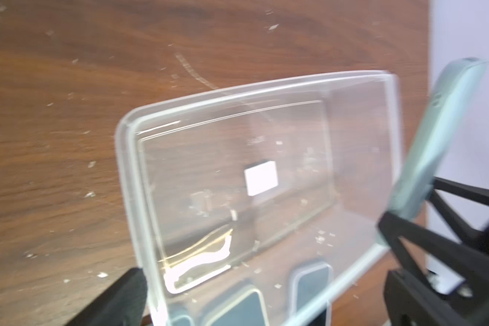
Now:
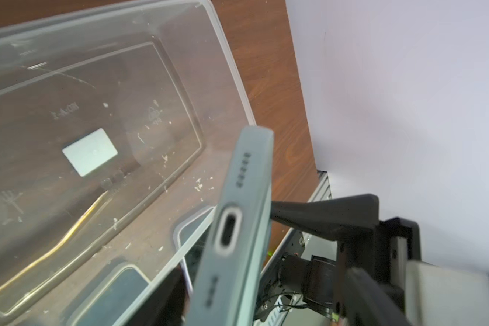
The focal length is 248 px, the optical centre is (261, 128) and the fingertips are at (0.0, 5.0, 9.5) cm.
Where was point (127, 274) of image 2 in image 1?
[252, 298]
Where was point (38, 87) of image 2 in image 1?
[246, 119]
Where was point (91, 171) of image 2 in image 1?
[256, 194]
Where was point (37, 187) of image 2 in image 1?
[223, 193]
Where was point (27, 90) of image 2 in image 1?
[240, 119]
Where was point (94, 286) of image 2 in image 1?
[227, 295]
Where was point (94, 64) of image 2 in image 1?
[281, 109]
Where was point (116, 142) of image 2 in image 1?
[278, 175]
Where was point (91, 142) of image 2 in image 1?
[263, 170]
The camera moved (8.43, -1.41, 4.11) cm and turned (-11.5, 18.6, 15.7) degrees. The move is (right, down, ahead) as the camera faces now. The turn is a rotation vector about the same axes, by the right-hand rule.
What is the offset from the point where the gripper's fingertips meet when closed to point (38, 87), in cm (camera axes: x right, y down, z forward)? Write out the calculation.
Same point in image 1: (246, 119)
Lens distortion: small
Corrected for the turn = (246, 119) rotated by (11.5, -18.6, -15.7) degrees = (150, 82)
Disparity in x = 150 - 38 = 112 px
Pixels from centre = 150 - 261 = -111 px
Depth = (focal length × move right - pixels from centre × move ahead) / disparity = (248 × 8.43 - (-111) × 4.11) / 112 = (2090.64 - (-456.21)) / 112 = 2546.85 / 112 = 22.7 cm
Right of the camera ≈ -20.4 cm
Down from the camera ≈ -3.5 cm
Offset = (right, down, depth) - fingertips = (-20.4, -3.5, 22.7) - (0.0, 5.0, 9.5) = (-20.4, -8.5, 13.2) cm
Would the fingertips close on that exact spot? no
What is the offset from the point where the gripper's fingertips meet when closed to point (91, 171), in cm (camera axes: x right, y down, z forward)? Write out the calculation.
Same point in image 1: (256, 194)
Lens distortion: small
Corrected for the turn = (256, 194) rotated by (11.5, -18.6, -15.7) degrees = (186, 155)
Disparity in x = 186 - 91 = 95 px
Pixels from centre = 186 - 261 = -75 px
Depth = (focal length × move right - pixels from centre × move ahead) / disparity = (248 × 8.43 - (-75) × 4.11) / 95 = (2090.64 - (-308.25)) / 95 = 2398.89 / 95 = 25.3 cm
Right of the camera ≈ -17.4 cm
Down from the camera ≈ 4.1 cm
Offset = (right, down, depth) - fingertips = (-17.4, 4.1, 25.3) - (0.0, 5.0, 9.5) = (-17.4, -0.9, 15.8) cm
Would the fingertips close on that exact spot? no
